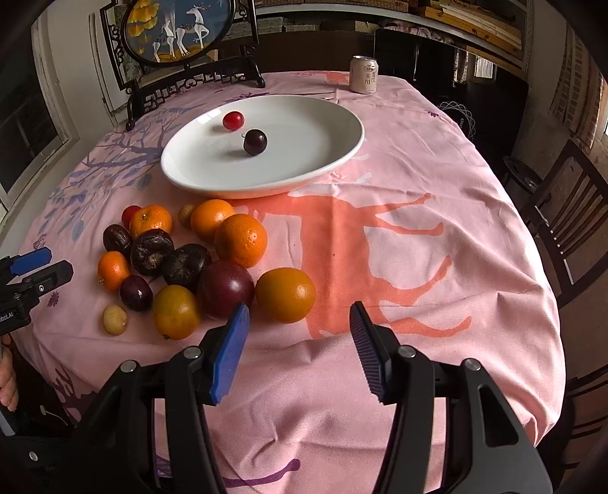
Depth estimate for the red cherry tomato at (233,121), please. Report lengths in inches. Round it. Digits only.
12
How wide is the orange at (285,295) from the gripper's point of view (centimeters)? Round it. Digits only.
4
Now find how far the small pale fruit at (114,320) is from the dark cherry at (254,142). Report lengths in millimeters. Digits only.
235
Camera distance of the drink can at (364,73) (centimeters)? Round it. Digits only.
40
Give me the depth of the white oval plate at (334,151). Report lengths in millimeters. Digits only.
260
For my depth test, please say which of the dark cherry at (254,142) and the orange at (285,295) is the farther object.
dark cherry
